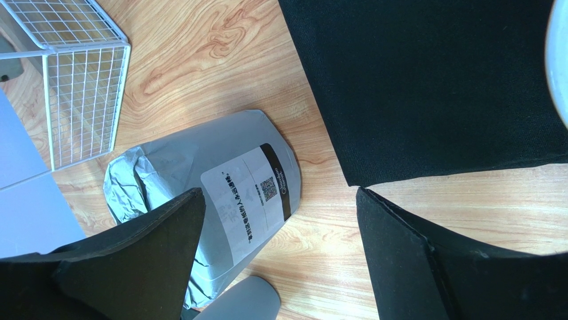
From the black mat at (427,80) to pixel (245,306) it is 275 millimeters.
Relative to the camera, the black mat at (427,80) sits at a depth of 156 millimeters.
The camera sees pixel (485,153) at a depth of 151 millimeters.
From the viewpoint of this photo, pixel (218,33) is 234 millimeters away.
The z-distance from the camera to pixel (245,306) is 304 millimeters.
